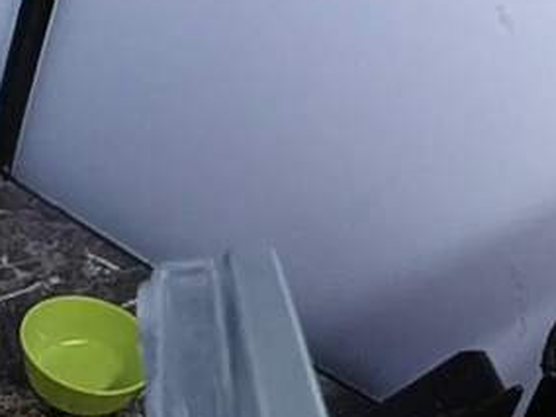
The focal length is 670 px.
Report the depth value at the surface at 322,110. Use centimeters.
It's roughly 68.5 centimeters from the lens.
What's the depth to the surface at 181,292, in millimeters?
The depth is 101 millimeters.
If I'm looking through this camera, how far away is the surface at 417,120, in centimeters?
Maybe 65.0 centimeters.
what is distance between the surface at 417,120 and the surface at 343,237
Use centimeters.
Approximately 14.9 centimeters.
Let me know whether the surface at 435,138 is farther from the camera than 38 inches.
Nope.
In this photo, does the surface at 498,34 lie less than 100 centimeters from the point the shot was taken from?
Yep.
